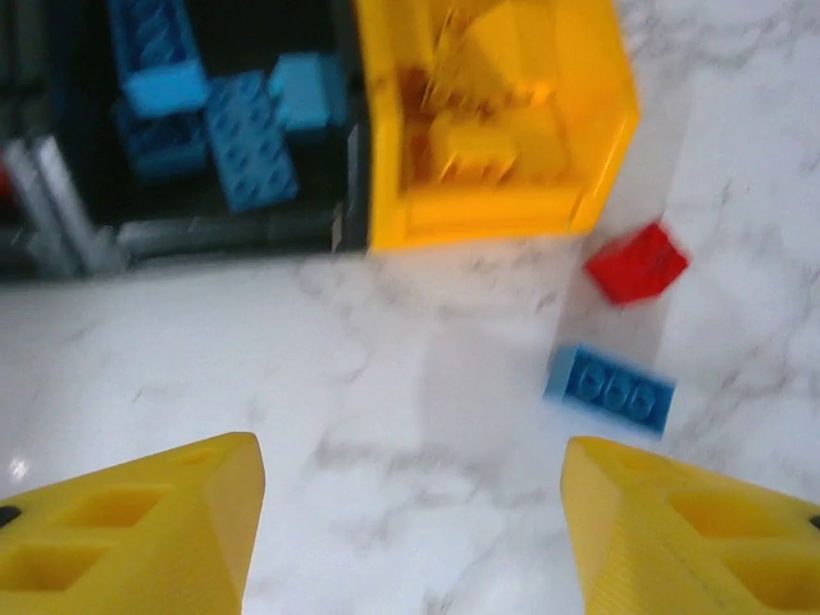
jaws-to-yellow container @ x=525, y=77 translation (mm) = right 52, up 50, forward 195
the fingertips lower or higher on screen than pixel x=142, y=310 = lower
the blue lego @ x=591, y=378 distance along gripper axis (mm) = 144
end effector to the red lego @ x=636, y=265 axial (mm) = 167
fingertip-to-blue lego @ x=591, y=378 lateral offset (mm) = right 93
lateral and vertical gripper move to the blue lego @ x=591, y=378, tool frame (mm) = right 93, down 91
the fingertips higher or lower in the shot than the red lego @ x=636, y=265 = lower
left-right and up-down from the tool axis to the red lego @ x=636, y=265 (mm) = right 113, down 36
